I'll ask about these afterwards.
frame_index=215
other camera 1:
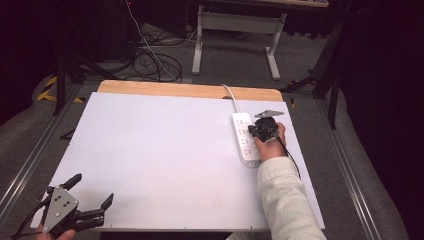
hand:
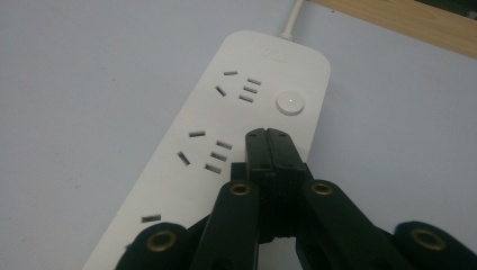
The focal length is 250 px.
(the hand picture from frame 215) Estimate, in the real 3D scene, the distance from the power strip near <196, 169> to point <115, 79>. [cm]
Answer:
About 10.7 cm
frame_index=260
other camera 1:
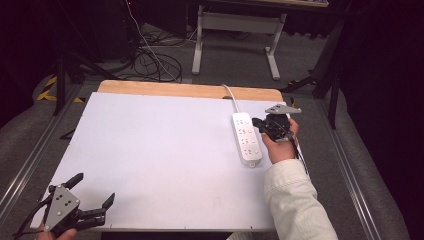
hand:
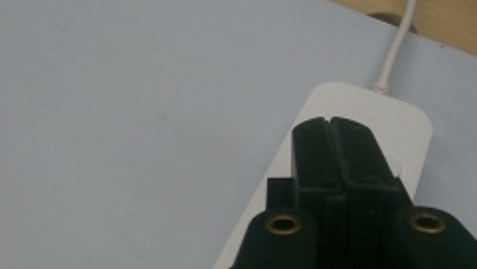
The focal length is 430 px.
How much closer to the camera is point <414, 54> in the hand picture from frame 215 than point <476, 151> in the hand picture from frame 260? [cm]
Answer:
4.1 cm
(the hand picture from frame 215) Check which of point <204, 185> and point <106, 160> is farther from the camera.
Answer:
Point <106, 160>
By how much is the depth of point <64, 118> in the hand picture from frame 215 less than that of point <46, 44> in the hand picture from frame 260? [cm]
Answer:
15.6 cm
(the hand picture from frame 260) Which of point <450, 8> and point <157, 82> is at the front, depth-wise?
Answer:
Point <157, 82>
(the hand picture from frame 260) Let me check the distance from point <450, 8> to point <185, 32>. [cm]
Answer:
About 21.3 cm
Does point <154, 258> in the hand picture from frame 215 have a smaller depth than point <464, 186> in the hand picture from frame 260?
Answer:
Yes
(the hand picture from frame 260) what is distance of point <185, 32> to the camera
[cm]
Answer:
About 30.9 cm
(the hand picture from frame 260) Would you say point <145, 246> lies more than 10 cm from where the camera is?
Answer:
Yes
